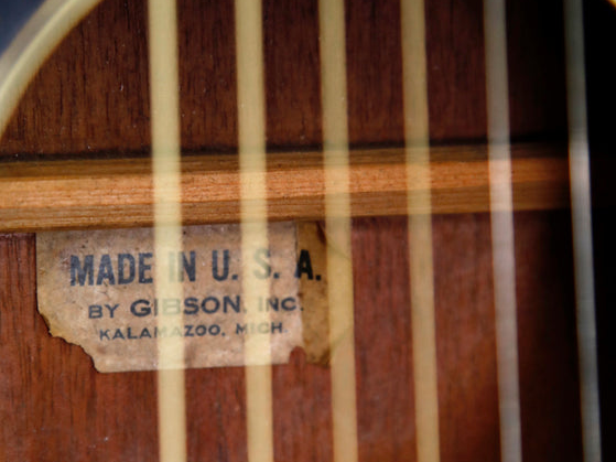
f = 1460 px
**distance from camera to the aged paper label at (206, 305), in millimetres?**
219 mm.

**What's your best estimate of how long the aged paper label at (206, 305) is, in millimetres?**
43 mm.

